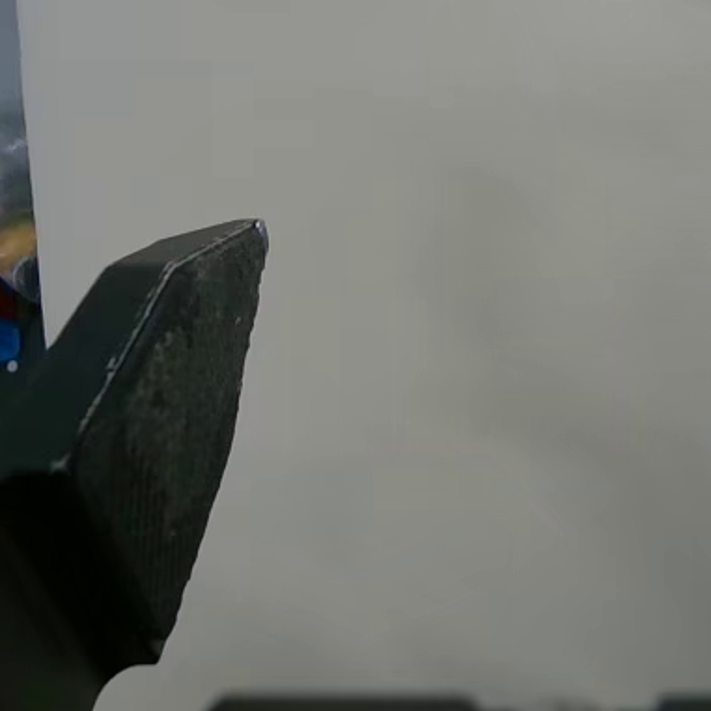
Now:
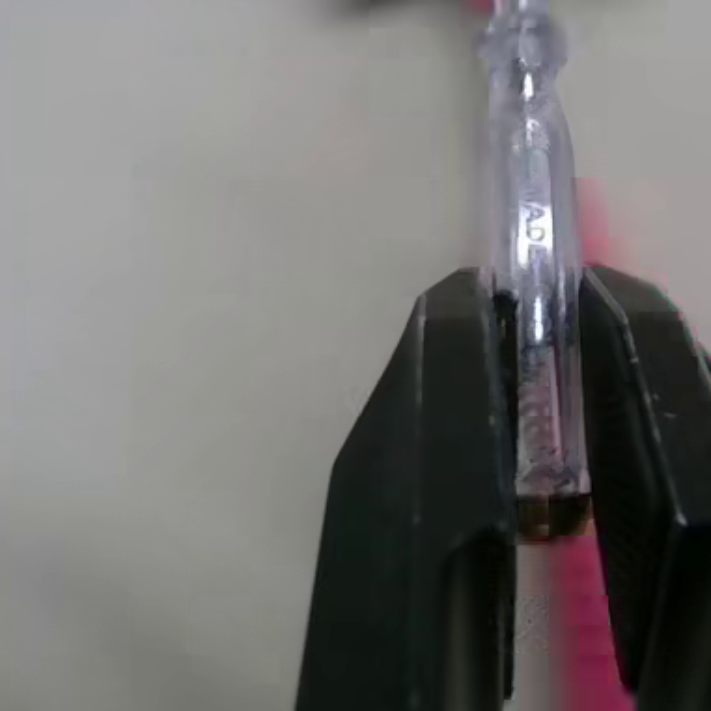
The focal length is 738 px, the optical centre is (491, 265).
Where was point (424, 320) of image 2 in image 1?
on the gripper
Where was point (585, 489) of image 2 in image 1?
on the gripper
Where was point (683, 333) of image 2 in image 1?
on the gripper
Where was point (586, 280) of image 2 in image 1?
on the gripper
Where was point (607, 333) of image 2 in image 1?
on the gripper
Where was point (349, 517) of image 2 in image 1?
on the gripper
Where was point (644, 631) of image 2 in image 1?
on the gripper
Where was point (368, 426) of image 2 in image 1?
on the gripper
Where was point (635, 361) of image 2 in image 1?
on the gripper
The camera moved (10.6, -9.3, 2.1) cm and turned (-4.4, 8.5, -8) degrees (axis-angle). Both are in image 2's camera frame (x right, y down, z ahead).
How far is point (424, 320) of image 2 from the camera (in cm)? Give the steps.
Same point in image 1: it moves with the camera, so can't triangulate
Depth by eye ≈ 7.7 cm
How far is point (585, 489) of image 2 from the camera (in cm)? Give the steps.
Same point in image 1: it moves with the camera, so can't triangulate
Depth by eye ≈ 8.5 cm
